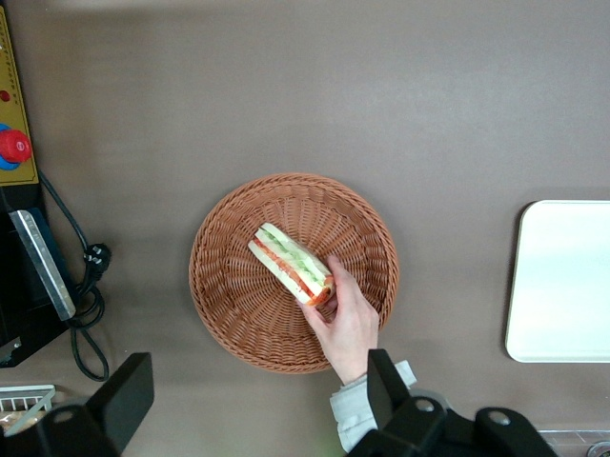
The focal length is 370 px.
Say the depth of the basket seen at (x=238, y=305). 0.569 m
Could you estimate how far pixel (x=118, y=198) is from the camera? 0.550 m
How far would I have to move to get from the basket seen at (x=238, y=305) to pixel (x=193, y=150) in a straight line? 0.240 m
